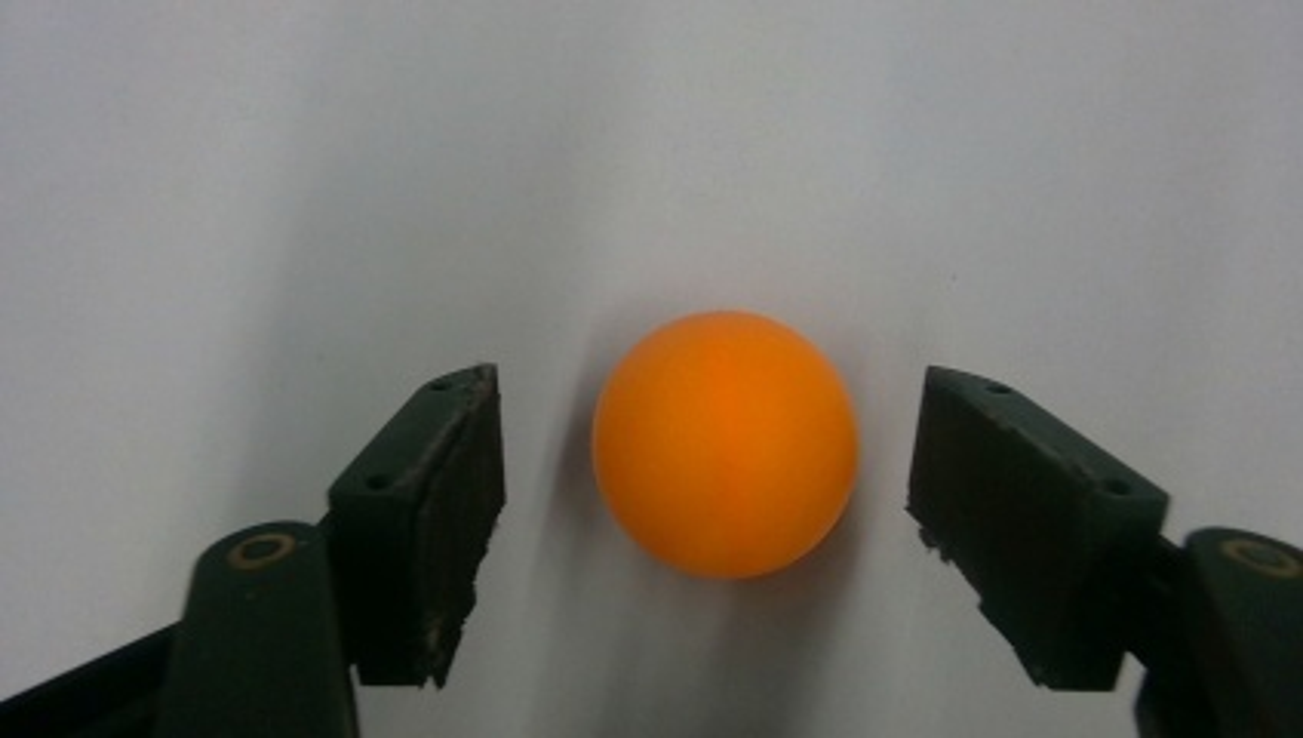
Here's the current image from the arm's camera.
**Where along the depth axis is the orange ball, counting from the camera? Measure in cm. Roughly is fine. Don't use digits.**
Nine centimetres

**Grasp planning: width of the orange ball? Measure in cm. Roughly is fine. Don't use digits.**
Four centimetres

